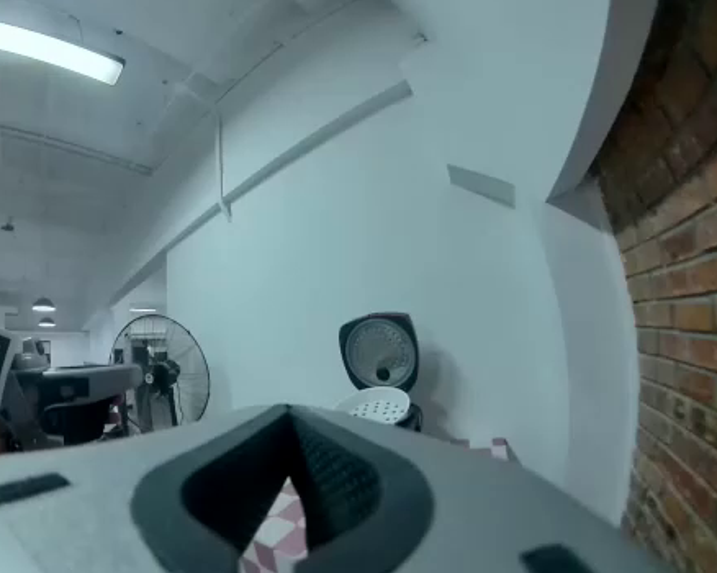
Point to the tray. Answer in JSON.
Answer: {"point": [383, 408]}
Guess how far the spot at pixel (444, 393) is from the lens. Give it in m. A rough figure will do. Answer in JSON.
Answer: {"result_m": 0.83}
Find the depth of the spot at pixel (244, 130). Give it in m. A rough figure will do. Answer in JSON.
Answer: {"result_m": 1.35}
